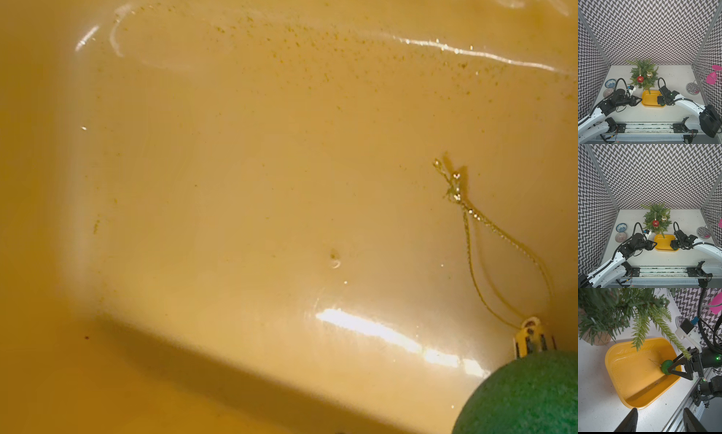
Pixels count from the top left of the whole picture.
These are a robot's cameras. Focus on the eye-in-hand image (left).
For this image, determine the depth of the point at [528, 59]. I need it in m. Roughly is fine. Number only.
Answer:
0.12
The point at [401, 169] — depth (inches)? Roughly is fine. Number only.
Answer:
6
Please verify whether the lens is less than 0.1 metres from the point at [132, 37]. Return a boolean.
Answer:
false
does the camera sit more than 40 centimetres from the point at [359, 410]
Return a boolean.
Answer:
false
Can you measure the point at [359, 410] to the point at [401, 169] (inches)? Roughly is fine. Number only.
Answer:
3
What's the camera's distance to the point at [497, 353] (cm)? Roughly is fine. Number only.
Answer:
14
